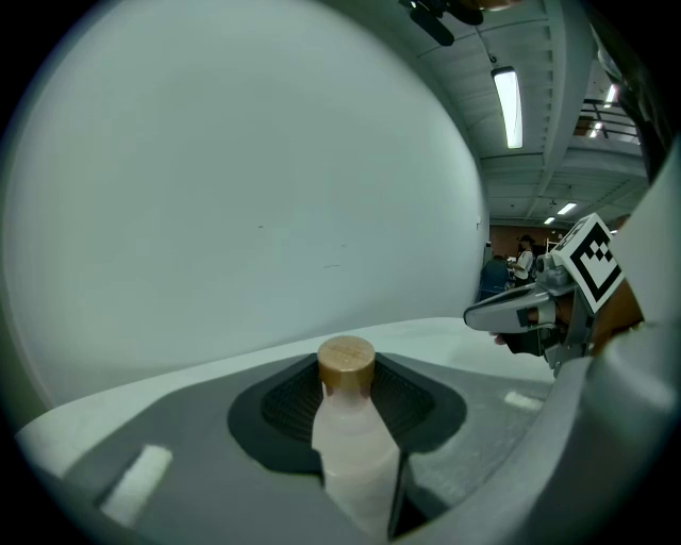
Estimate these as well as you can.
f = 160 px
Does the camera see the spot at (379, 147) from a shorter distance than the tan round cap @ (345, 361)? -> No
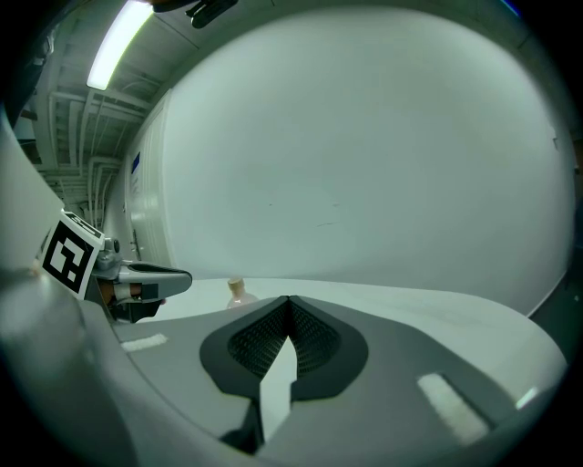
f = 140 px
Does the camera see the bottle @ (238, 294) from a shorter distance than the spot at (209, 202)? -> Yes
